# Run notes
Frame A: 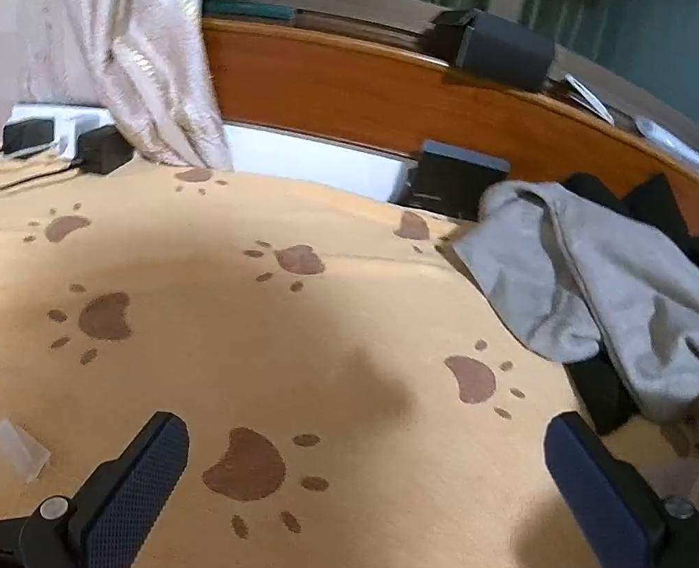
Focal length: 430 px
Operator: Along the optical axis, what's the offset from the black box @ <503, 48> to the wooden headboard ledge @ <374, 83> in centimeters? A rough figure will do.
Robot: ~6 cm
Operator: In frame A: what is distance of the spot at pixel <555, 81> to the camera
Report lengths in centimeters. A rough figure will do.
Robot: ~43 cm
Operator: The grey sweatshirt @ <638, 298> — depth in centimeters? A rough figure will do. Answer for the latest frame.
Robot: ~29 cm
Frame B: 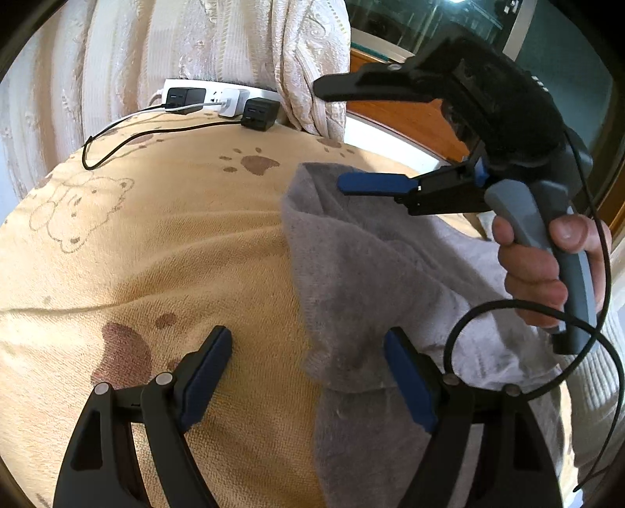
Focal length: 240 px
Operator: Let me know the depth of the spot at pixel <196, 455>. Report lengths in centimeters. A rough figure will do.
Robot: ~7 cm
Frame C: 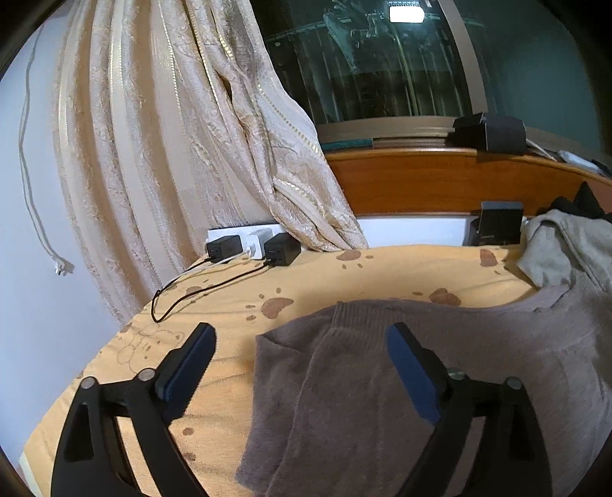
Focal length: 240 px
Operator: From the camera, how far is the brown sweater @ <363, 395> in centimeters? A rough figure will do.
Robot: ~15 cm
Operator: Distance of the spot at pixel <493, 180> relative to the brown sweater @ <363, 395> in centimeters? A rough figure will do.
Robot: ~37 cm
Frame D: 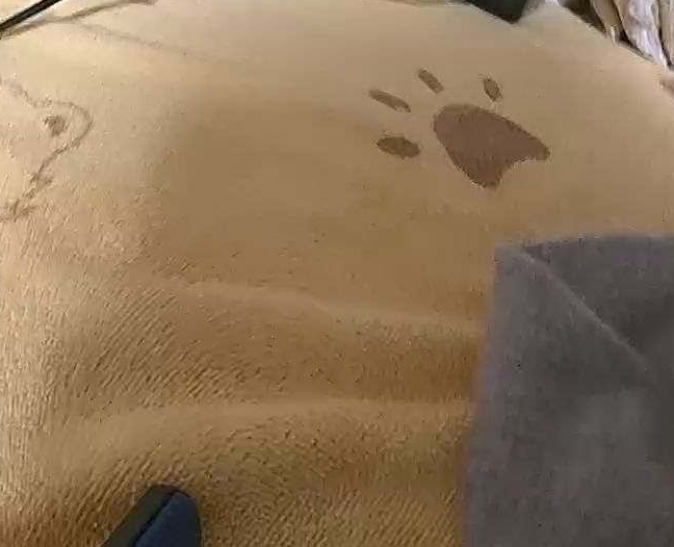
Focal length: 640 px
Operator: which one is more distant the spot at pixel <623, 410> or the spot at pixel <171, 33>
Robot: the spot at pixel <171, 33>
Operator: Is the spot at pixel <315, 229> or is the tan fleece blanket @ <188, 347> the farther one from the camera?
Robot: the spot at pixel <315, 229>
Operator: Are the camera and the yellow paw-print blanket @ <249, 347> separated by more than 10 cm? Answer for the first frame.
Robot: yes
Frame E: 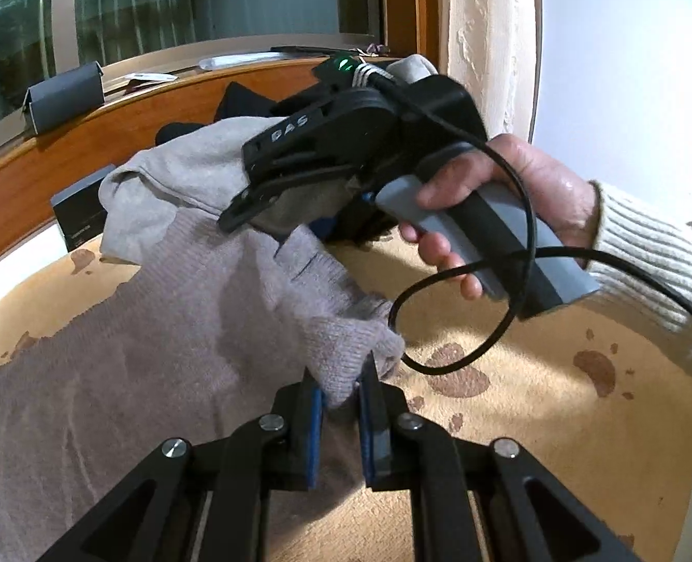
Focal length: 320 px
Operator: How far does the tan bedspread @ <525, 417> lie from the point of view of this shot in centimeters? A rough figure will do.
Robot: ~15 cm
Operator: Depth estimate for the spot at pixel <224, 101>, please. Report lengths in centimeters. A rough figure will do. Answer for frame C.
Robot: ~27 cm
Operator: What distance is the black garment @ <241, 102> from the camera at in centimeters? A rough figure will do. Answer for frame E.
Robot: ~37 cm
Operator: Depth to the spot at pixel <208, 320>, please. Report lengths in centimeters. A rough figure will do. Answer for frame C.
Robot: ~30 cm
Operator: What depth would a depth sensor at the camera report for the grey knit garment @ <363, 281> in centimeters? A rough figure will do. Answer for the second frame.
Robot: ~13 cm
